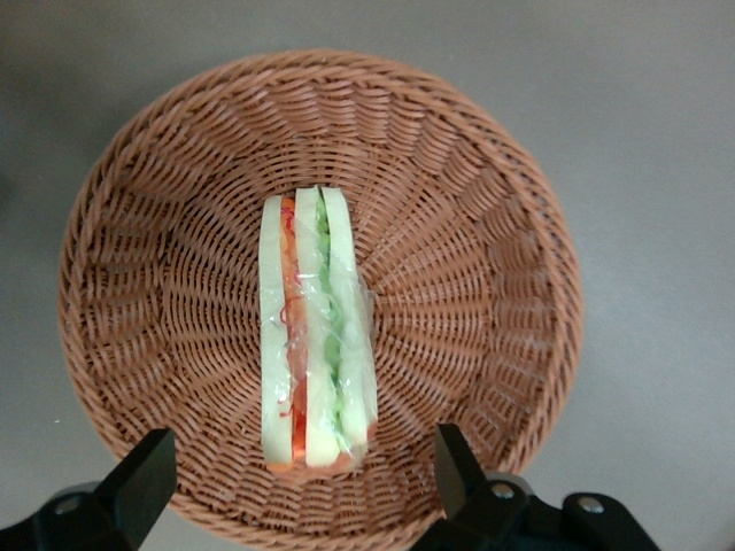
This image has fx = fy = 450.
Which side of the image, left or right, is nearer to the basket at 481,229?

right

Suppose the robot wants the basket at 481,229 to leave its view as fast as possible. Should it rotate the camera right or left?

left

